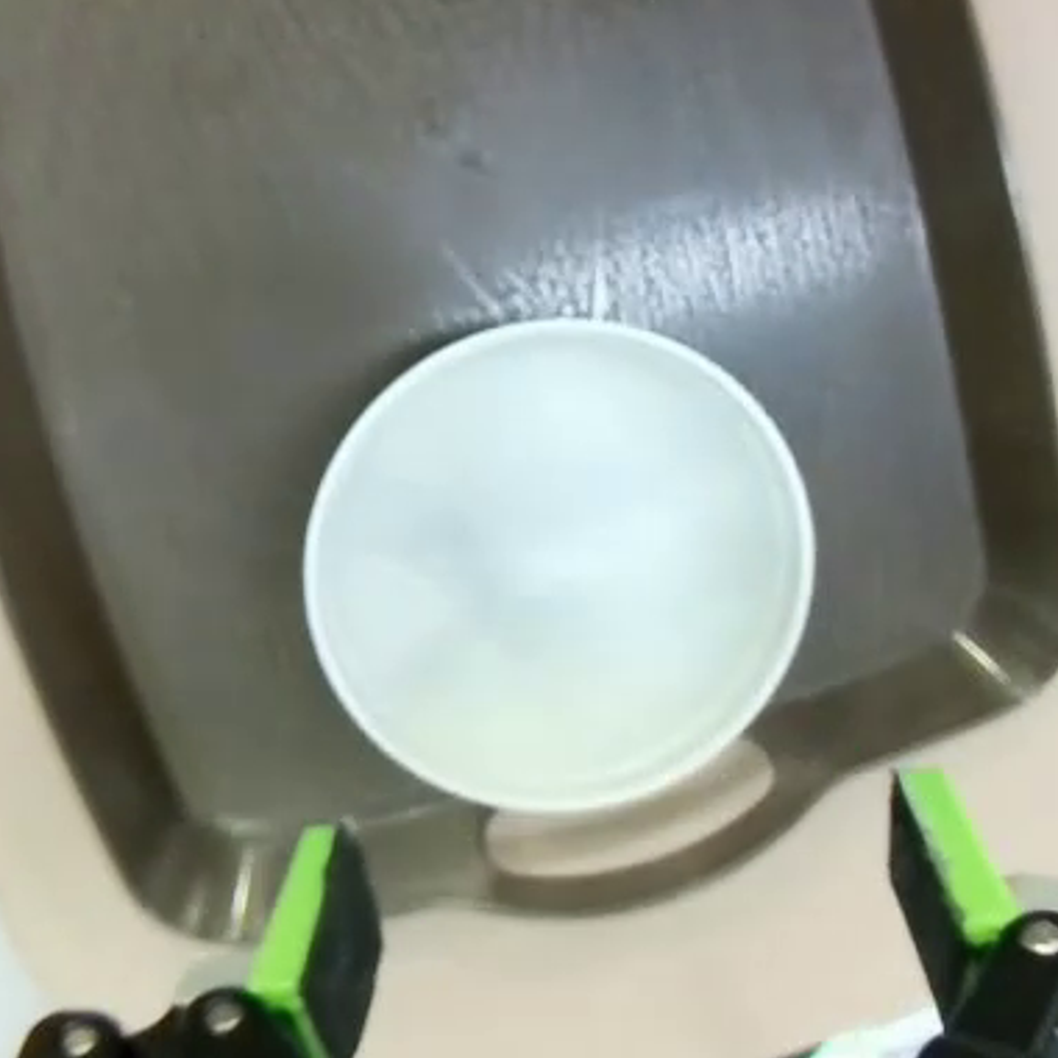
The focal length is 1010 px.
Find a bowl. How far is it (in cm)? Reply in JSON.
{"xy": [563, 563], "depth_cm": 26.3}
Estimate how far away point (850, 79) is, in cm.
26.7
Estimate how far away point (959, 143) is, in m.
0.26
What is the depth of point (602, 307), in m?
0.26
